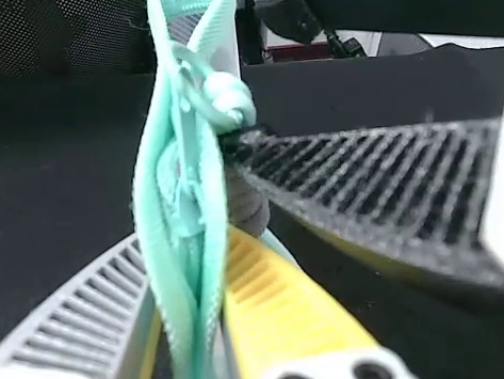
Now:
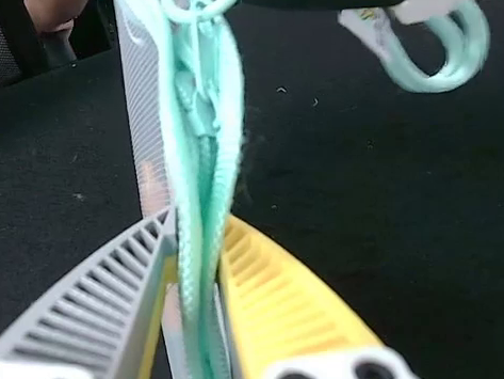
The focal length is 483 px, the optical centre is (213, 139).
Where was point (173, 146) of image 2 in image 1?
moved
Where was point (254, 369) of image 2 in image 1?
on the gripper
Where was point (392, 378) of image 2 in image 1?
on the gripper
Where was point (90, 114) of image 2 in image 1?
hidden
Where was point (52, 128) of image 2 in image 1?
hidden
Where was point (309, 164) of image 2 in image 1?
hidden
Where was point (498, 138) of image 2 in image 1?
out of view
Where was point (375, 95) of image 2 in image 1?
out of view
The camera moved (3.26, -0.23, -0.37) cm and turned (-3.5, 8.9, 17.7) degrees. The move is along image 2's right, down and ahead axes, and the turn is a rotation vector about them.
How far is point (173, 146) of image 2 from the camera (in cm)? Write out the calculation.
In image 1: it moved, so can't triangulate
Depth ~ 11.7 cm
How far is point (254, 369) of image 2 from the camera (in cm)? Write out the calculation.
In image 1: it moves with the camera, so can't triangulate
Depth ~ 7.8 cm
